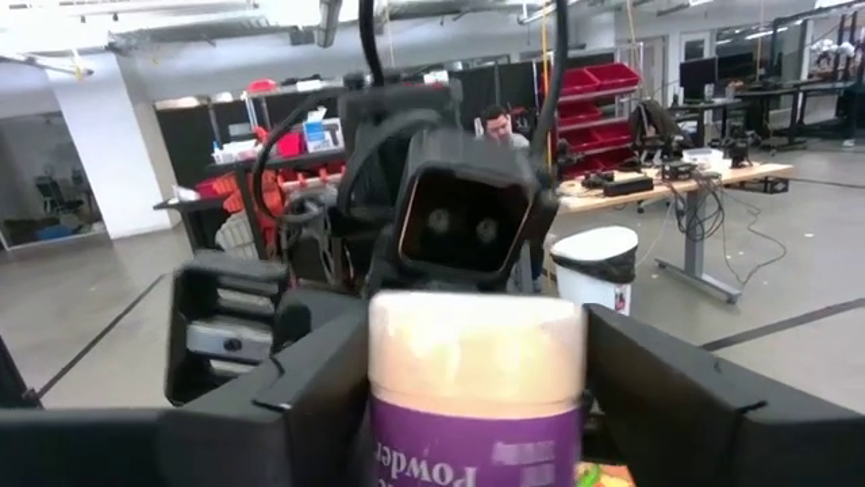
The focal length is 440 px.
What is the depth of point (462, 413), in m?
0.073
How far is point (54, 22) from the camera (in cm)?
427.4
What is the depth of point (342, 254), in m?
0.262
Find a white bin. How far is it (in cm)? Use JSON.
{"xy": [596, 254], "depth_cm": 214.6}
